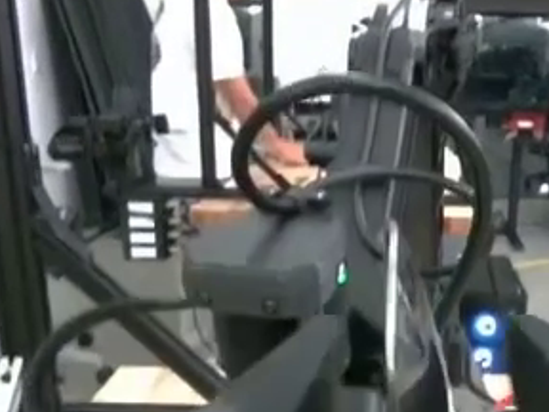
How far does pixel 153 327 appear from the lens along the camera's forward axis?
22.95 inches

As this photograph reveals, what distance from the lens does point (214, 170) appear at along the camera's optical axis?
1806mm

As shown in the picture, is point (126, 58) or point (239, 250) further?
point (126, 58)

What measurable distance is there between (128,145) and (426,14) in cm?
145.0

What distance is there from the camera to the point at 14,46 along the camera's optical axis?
546mm

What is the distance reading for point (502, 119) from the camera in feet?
14.001

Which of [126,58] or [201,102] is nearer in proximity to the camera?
[201,102]

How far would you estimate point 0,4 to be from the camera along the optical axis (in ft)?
1.754

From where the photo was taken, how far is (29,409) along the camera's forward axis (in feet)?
1.887

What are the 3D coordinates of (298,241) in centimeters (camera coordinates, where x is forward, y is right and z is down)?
(25.2, 1.0, 1.4)

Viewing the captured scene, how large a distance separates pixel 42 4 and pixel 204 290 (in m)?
3.979

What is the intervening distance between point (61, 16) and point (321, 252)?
12.628 ft

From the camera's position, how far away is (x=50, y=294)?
63.0cm

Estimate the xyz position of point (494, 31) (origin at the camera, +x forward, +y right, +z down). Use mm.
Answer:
(4422, 1612, -1284)

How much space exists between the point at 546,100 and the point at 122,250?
3.324 m

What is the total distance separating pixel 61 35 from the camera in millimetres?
3824

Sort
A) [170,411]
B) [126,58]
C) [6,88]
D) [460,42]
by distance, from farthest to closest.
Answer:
[126,58]
[170,411]
[6,88]
[460,42]

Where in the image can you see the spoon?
[391,281]
